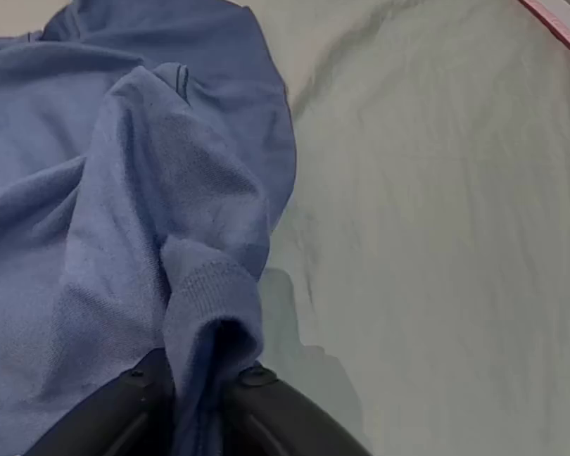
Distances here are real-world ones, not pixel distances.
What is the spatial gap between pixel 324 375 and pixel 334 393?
0.012 m

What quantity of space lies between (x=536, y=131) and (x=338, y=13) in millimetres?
233

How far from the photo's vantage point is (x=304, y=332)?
0.233m

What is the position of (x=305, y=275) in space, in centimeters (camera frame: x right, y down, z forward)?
(1.3, 2.9, 24.8)

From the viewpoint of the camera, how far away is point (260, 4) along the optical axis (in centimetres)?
35.8

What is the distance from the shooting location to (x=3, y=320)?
0.575 feet

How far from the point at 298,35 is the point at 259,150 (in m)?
0.152

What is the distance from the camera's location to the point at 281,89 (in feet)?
0.979

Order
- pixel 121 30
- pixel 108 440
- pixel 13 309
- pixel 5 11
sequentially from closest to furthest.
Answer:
pixel 108 440, pixel 13 309, pixel 121 30, pixel 5 11

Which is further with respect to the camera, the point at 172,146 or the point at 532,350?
the point at 532,350

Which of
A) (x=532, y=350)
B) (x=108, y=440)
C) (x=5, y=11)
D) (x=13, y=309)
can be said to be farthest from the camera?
(x=5, y=11)

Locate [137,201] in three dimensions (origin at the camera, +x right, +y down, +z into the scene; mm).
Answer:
(-72, -12, 186)

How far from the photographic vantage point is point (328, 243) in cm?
25.9

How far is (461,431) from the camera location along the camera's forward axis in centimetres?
22.2

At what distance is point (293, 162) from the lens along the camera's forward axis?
27.1cm

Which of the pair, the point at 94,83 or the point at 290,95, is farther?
the point at 290,95

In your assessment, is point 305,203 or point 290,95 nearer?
point 305,203

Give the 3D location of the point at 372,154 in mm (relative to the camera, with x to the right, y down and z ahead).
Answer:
(67, -54, 296)

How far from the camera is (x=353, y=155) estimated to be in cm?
29.2

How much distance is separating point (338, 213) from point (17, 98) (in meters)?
0.258

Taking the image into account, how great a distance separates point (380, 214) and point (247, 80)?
14.1cm

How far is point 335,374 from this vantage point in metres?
0.225
